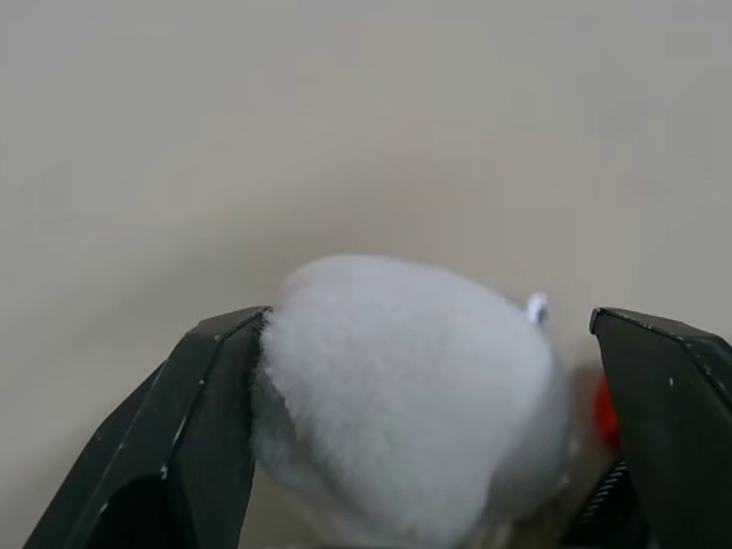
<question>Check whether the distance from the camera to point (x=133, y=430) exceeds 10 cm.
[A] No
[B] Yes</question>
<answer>[A] No</answer>
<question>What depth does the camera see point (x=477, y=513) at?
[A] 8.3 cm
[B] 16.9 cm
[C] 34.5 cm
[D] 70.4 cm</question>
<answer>[A] 8.3 cm</answer>
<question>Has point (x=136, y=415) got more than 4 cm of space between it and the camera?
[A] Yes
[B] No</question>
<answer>[A] Yes</answer>
